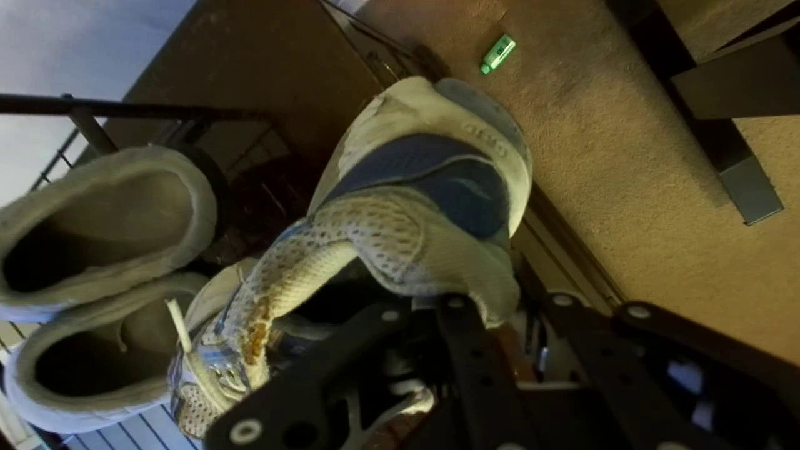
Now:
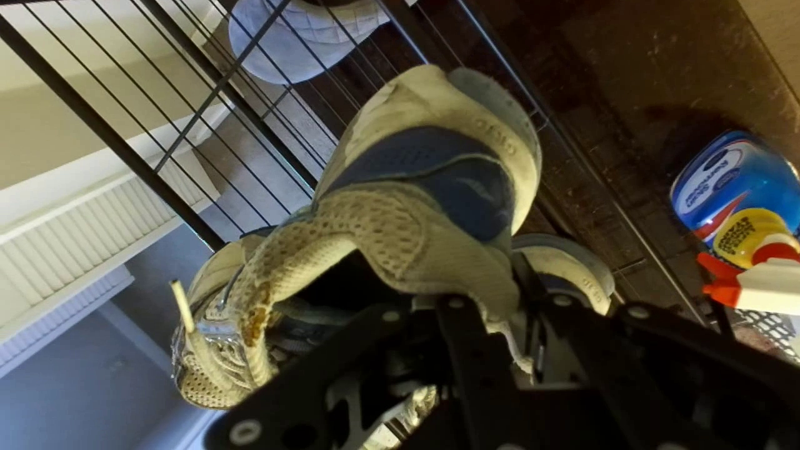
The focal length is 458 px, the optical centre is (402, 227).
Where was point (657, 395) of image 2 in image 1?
on the gripper
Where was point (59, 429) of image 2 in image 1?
out of view
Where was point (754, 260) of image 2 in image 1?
out of view
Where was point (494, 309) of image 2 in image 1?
on the gripper
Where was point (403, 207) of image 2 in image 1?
moved
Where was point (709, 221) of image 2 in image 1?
out of view
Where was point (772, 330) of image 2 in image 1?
out of view
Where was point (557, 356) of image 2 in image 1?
on the gripper
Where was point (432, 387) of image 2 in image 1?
moved
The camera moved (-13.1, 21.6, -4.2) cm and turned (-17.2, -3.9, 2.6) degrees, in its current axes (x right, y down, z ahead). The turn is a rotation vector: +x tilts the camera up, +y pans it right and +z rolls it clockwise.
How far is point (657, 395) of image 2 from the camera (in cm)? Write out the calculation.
In image 1: it moves with the camera, so can't triangulate
Depth by eye ≈ 8.3 cm
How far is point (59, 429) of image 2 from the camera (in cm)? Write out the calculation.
In image 1: out of view, so can't triangulate
Depth by eye ≈ 205.1 cm
